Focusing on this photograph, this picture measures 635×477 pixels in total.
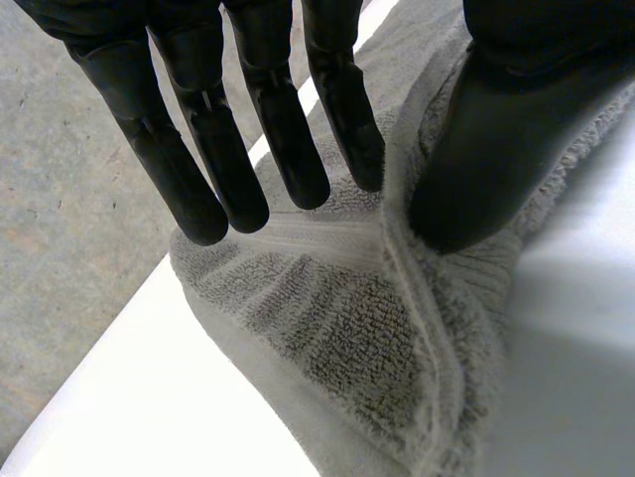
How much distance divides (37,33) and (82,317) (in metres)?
0.376

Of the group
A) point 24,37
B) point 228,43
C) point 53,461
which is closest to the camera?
point 53,461

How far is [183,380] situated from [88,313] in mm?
354

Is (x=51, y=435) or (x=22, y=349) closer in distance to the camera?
(x=51, y=435)

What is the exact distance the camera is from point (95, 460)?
293 mm

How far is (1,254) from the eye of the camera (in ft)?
1.606

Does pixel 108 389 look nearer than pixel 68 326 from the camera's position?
Yes

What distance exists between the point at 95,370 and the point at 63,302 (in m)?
0.130

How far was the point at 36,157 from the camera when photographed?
0.502 meters

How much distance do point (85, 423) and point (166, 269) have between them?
20.9 cm

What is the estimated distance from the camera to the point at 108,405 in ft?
1.132

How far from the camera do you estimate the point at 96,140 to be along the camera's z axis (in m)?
0.535

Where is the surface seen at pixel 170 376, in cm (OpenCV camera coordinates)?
(-11.2, 10.1, 29.3)

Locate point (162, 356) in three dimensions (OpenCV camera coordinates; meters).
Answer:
(-0.133, 0.097, 0.329)

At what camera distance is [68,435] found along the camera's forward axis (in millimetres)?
372

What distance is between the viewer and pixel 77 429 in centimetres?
36.6

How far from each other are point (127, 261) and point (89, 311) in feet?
0.275

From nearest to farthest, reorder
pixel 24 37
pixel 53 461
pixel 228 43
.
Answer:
pixel 53 461 → pixel 24 37 → pixel 228 43

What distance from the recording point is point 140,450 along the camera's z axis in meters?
0.252

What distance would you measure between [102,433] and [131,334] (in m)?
0.140

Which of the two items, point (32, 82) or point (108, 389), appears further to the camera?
point (32, 82)

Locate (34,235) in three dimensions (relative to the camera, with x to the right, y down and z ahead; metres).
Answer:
(-0.373, -0.009, 0.506)

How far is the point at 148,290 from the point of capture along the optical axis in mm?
521
